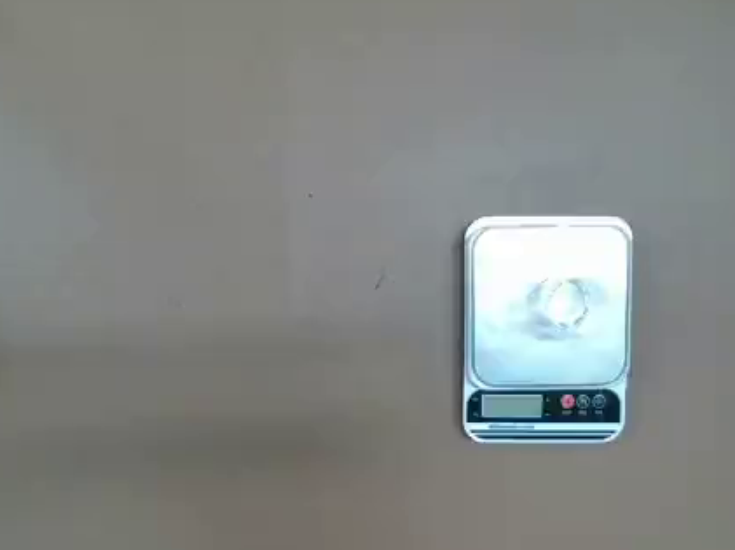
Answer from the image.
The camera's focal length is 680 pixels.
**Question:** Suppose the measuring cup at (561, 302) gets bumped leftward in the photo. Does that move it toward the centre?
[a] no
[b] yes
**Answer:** [b]

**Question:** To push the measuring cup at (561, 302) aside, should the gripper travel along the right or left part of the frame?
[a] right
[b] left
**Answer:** [a]

